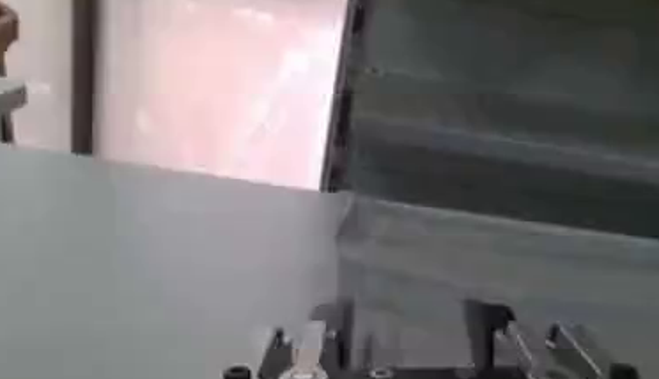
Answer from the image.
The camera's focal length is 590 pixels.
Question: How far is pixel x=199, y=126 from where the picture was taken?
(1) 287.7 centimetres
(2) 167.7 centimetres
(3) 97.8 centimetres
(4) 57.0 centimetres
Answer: 2

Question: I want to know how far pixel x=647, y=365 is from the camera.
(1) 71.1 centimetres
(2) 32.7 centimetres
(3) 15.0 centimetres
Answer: 2

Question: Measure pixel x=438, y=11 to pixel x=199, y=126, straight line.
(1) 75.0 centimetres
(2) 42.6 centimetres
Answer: 1

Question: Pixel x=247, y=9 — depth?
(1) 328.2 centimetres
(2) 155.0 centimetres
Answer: 2

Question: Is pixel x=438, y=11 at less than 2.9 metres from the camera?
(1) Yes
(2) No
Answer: 1

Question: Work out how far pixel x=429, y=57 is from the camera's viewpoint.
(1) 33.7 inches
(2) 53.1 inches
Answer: 2

